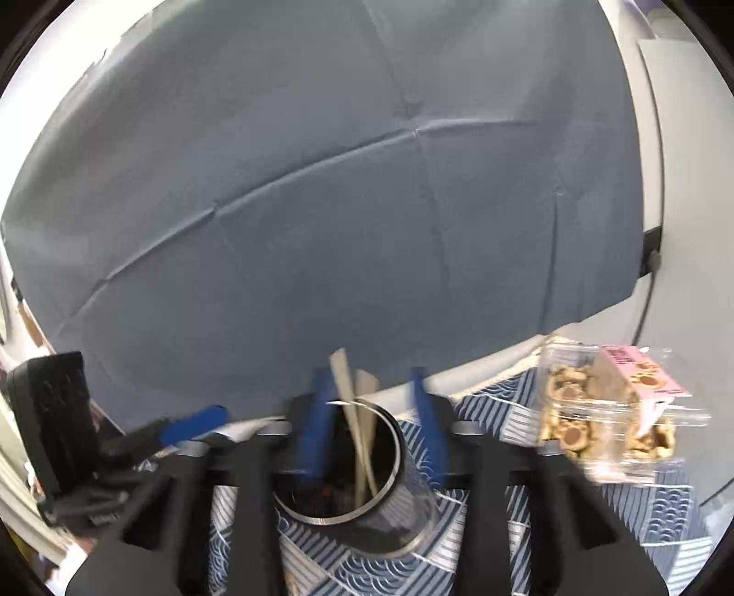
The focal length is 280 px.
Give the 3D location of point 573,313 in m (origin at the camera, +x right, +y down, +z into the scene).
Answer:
(0.326, 0.014, 0.357)

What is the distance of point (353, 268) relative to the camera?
11.57 inches

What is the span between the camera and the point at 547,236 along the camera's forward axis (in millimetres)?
293

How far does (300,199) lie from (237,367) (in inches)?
9.48

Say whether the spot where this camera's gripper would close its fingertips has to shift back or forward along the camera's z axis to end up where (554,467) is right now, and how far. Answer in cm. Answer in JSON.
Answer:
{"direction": "back", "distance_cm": 7.1}

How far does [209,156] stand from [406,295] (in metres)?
0.26

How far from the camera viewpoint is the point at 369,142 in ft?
0.76

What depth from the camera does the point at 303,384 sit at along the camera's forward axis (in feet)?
1.24

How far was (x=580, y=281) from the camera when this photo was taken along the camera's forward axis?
33.0 centimetres

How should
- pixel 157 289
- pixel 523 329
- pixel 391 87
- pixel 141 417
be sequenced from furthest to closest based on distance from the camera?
pixel 141 417 > pixel 523 329 > pixel 157 289 > pixel 391 87

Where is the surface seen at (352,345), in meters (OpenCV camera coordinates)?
(-0.017, 0.051, 0.348)

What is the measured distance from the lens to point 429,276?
0.31 m

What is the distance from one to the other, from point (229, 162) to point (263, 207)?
60 mm

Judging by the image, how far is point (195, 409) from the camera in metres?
0.40

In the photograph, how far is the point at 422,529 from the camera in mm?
202

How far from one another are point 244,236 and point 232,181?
59mm

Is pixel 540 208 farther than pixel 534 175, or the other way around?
pixel 540 208

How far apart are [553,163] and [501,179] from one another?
3.21 inches

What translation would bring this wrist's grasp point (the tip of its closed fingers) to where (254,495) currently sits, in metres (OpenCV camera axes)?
(-0.028, 0.010, -0.076)

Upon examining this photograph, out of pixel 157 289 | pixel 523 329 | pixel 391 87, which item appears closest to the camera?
pixel 391 87

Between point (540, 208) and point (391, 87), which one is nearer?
point (391, 87)

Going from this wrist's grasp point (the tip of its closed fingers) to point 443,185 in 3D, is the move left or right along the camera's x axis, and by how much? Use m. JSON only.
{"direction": "right", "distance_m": 0.076}

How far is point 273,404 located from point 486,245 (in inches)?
14.46

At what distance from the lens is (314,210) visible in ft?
0.85

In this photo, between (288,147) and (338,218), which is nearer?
(288,147)

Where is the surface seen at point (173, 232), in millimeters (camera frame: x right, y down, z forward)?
(-213, -80, 251)

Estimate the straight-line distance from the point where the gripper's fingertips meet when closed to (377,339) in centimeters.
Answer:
21.8
